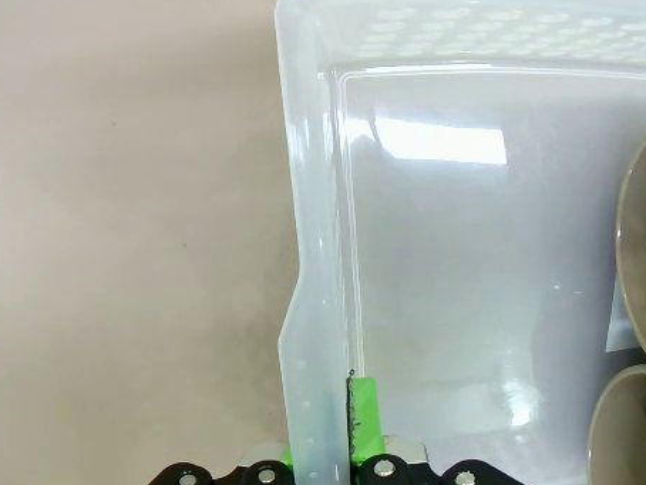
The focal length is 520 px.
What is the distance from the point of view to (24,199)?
188 mm

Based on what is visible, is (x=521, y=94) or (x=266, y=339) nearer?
(x=521, y=94)

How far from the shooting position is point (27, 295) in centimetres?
19.8

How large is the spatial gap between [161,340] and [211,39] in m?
0.119

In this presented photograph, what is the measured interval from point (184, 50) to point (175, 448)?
0.168 meters

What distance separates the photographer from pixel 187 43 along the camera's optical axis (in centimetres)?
17.2

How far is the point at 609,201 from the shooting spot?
0.172 meters

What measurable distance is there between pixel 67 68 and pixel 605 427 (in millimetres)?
250

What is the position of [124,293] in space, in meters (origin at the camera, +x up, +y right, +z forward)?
(-0.020, -0.080, 0.196)

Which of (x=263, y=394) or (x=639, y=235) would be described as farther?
(x=263, y=394)

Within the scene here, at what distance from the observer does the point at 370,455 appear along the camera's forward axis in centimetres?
11.2

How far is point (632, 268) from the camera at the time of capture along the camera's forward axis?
16.7 cm

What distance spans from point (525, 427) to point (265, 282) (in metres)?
0.122

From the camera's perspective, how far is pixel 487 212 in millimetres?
173

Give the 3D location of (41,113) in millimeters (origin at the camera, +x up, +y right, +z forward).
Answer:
(52, -110, 179)

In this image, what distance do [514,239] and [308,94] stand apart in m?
0.104

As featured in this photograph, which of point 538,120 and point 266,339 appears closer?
point 538,120

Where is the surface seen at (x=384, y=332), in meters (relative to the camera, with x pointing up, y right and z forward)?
(-0.033, 0.023, 0.185)

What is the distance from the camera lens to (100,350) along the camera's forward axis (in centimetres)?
20.3

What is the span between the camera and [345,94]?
0.164 metres

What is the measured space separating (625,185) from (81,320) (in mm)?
218
